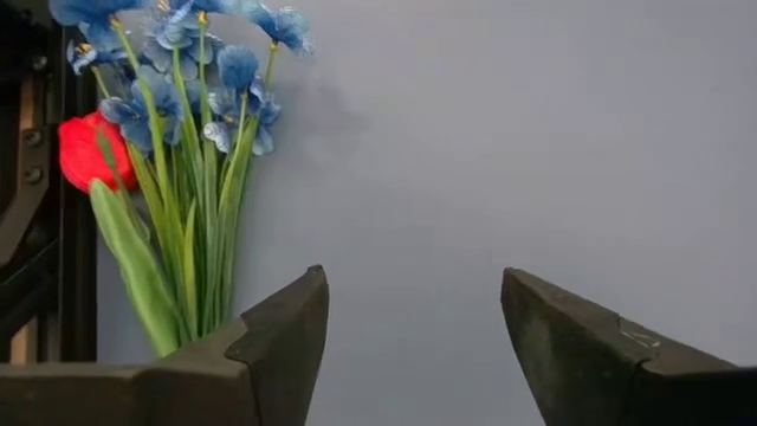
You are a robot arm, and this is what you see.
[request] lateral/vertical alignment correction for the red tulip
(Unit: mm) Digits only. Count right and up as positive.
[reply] (-151, 23)
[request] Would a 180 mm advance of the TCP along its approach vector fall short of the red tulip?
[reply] no
